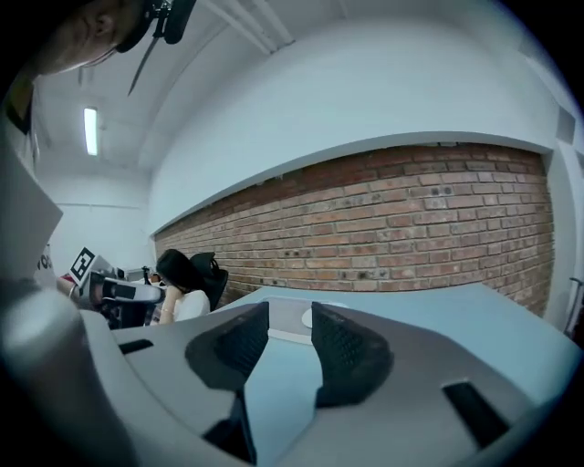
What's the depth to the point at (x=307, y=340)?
323 millimeters

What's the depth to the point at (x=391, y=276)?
551 millimeters

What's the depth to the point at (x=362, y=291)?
613 millimeters

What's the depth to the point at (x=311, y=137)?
571 millimeters

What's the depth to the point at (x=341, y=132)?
506 millimeters

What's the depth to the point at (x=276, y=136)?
658 millimeters

